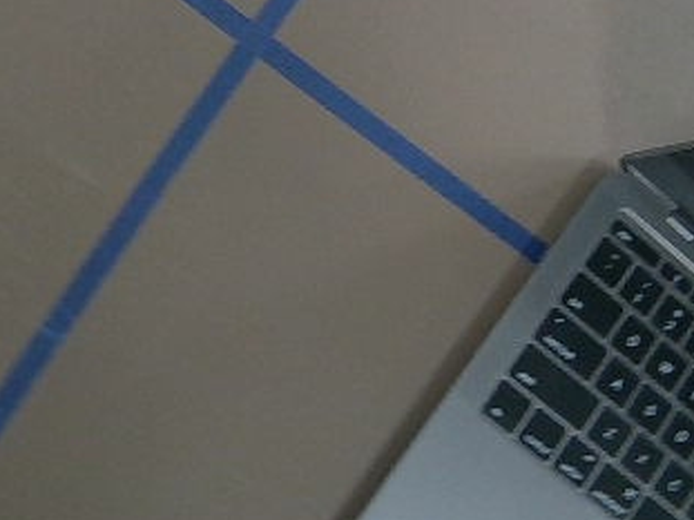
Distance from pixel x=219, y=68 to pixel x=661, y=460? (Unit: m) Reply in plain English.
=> Looks like 0.241 meters.
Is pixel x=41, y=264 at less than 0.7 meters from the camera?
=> yes
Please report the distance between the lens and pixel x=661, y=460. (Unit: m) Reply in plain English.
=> Maybe 0.437 meters.
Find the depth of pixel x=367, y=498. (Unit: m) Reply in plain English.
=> Depth: 0.419 meters.
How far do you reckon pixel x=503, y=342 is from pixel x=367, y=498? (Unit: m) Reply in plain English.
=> Approximately 0.083 meters.
